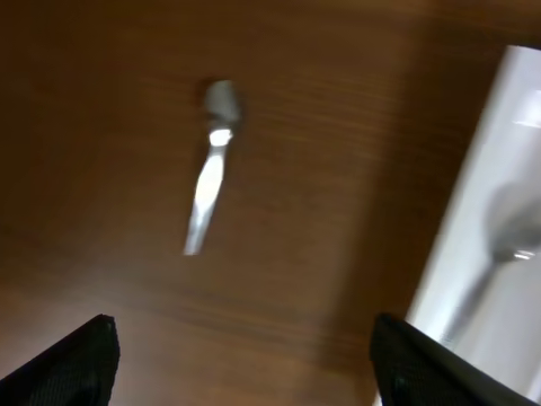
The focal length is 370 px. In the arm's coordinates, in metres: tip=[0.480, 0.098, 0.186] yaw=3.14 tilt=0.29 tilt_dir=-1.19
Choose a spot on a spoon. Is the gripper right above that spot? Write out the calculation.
Spoon: at (207, 169)
Spot straight below the gripper: (275, 200)
Offset right in the image ≈ -0.053 m
Offset up in the image ≈ 0.024 m
Image right, in the arm's axes = (cos(yaw), sin(yaw)) = (cos(3.14), sin(3.14)) = (-1.000, 0.002)
Image up, in the arm's axes = (-sin(yaw), cos(yaw)) = (-0.002, -1.000)
Move = offset right · image right + offset up · image up = -0.053 · (-1.000, 0.002) + 0.024 · (-0.002, -1.000) = (0.053, -0.024) m
Target = tip + move = (0.480, 0.098) + (0.053, -0.024) = (0.533, 0.074) m
Length of the move = √(0.053² + (-0.024)²) = 0.058 m
Lined up (within 0.02 m)? 0.058 ≥ 0.02, so no
